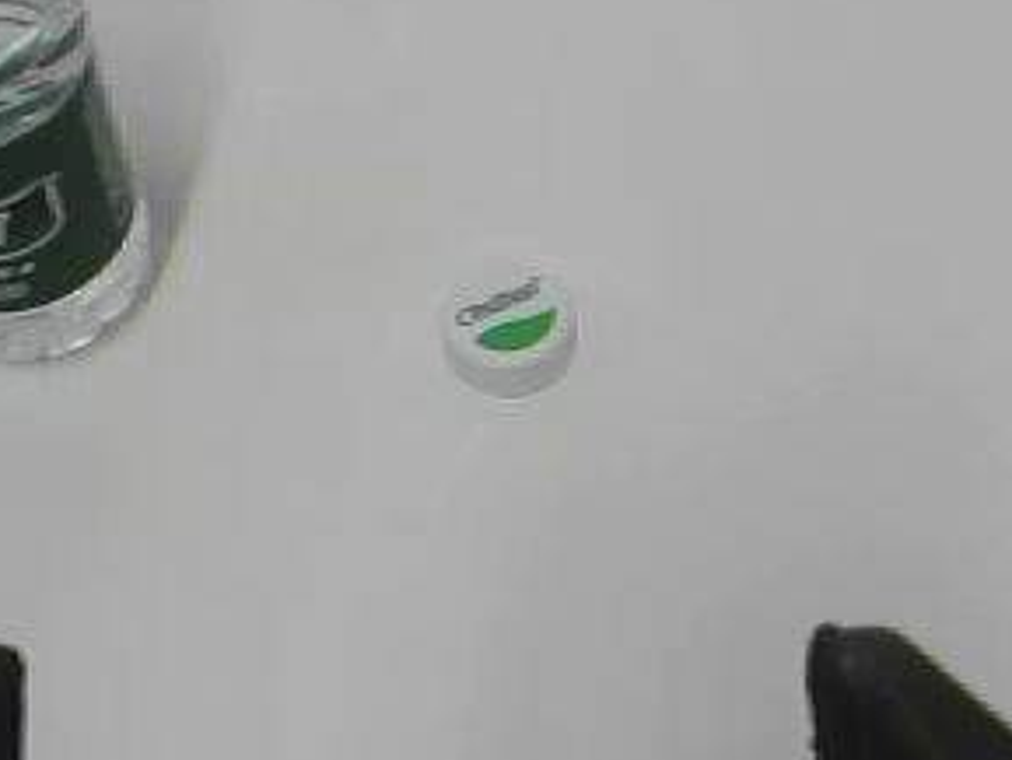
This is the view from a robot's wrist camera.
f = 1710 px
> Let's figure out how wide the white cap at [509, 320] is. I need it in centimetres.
roughly 3.1cm
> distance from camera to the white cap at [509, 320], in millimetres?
roughly 399mm
